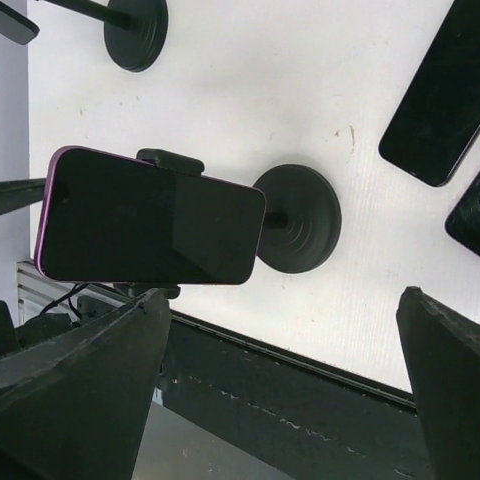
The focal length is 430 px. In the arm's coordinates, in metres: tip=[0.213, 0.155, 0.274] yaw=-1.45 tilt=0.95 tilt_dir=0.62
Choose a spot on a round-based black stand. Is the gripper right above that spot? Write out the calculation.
Round-based black stand: pixel (302, 225)
Going straight down, the gripper lands at: (457, 242)
Offset right in the picture ≈ -0.150 m
Offset up in the picture ≈ 0.011 m
Picture right, in the arm's axes = (cos(yaw), sin(yaw)) = (cos(-1.45), sin(-1.45)) = (0.121, -0.993)
Picture up, in the arm's axes = (-sin(yaw), cos(yaw)) = (0.993, 0.121)
Move = offset right * picture right + offset up * picture up = -0.150 * (0.121, -0.993) + 0.011 * (0.993, 0.121) = (-0.007, 0.150) m
Goal = tip + move = (0.213, 0.155) + (-0.007, 0.150) = (0.206, 0.305) m
Distance to move = sqrt((-0.007)^2 + 0.150^2) = 0.150 m
Lined up (within 0.02 m)? 0.150 >= 0.02, so no
